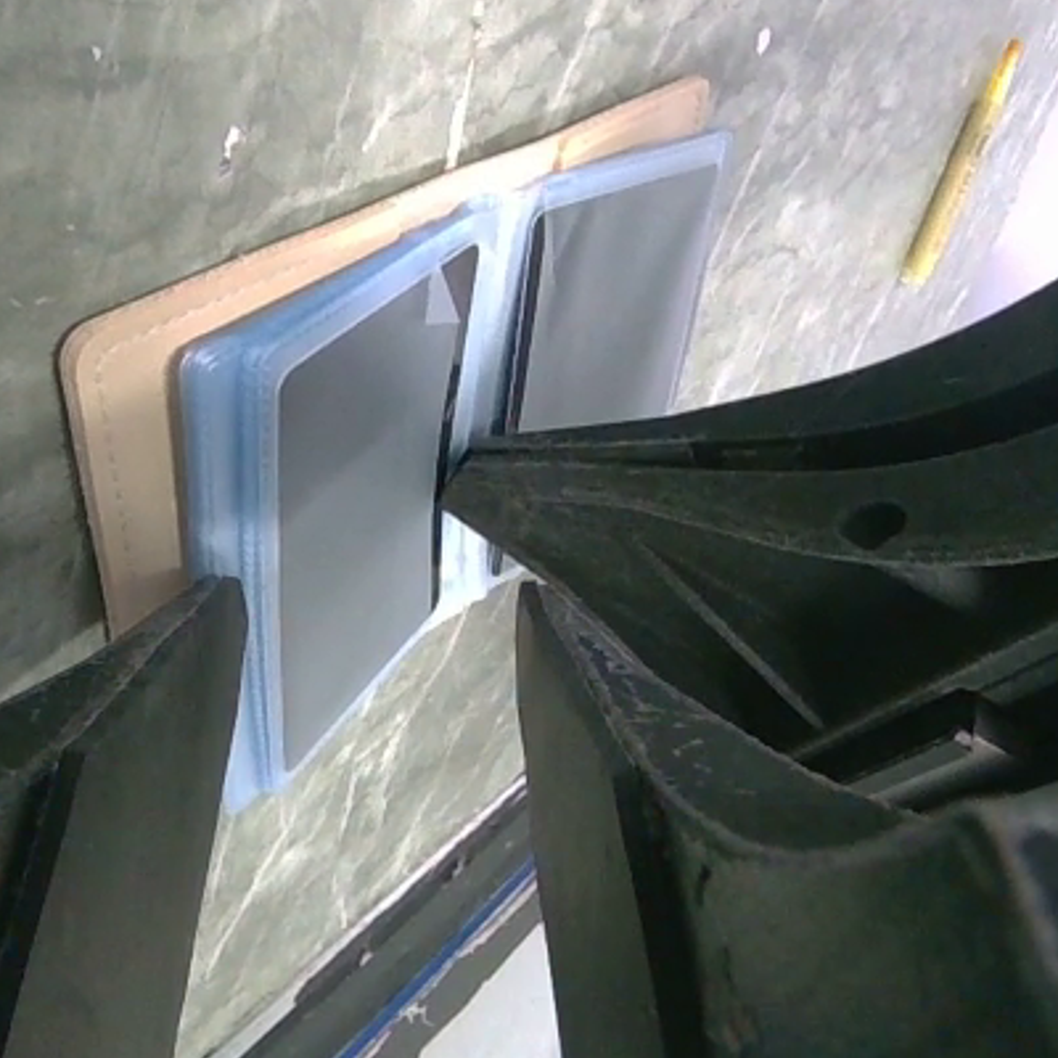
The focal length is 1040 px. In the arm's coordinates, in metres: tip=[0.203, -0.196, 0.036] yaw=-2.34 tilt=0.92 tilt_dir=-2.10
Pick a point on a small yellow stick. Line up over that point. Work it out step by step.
Small yellow stick: at (929, 244)
Spot straight below the gripper: (308, 540)
Offset right in the image ~ 0.386 m
Offset up in the image ~ -0.100 m, ignoring height (the point only appears above the landing spot because of the viewpoint)
Image right, in the arm's axes = (cos(yaw), sin(yaw)) = (cos(-2.34), sin(-2.34)) = (-0.696, -0.718)
Image up, in the arm's axes = (-sin(yaw), cos(yaw)) = (0.718, -0.696)
Move = offset right * image right + offset up * image up = 0.386 * (-0.696, -0.718) + (-0.100) * (0.718, -0.696) = (-0.340, -0.208) m
Target = tip + move = (0.203, -0.196) + (-0.340, -0.208) = (-0.137, -0.404) m
Distance to move = sqrt((-0.340)**2 + (-0.208)**2) = 0.399 m
Lined up to begin with (within 0.02 m)? 0.399 >= 0.02, so no
